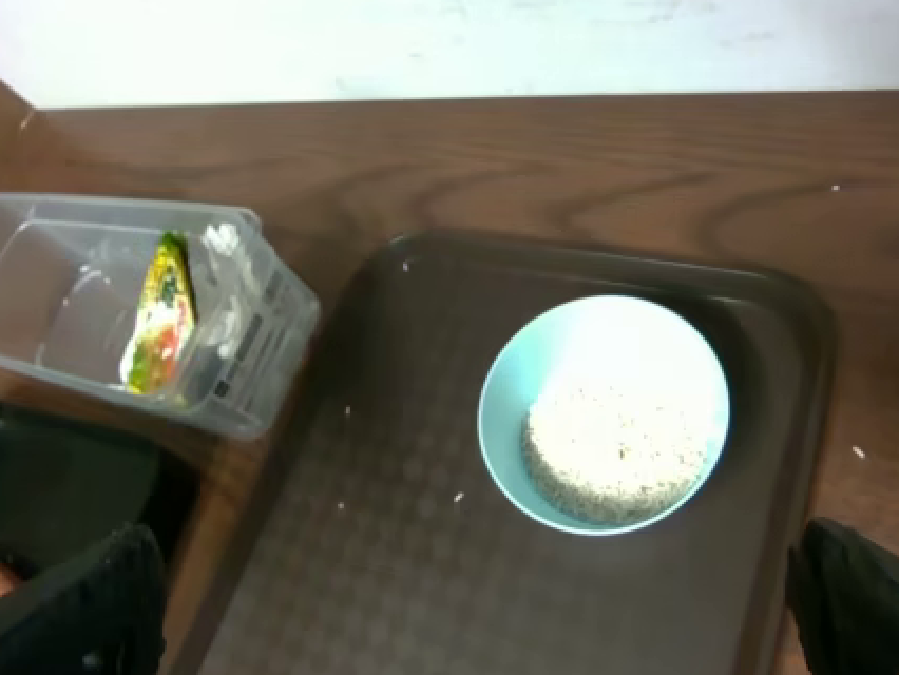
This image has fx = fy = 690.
To land on the blue cup, should the dark brown serving tray @ (421,606) move up or down on screen?
Up
Could you check if the blue cup is to the left or right of the dark brown serving tray @ (421,606) in this image?
Right
